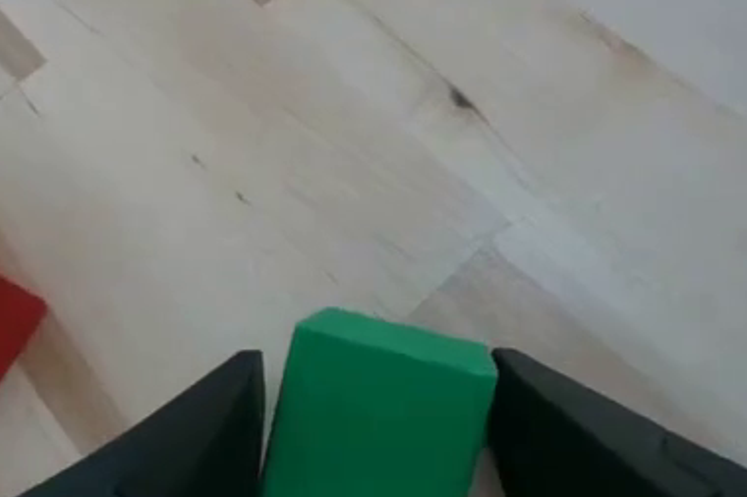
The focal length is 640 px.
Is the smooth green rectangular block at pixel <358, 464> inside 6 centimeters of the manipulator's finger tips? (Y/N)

Y.

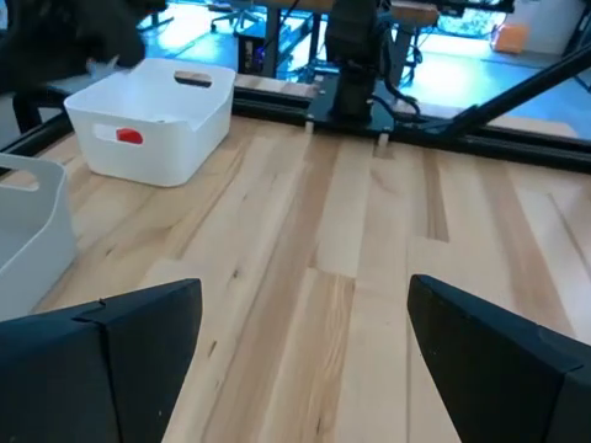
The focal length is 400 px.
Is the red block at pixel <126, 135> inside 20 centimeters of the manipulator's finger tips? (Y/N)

N.

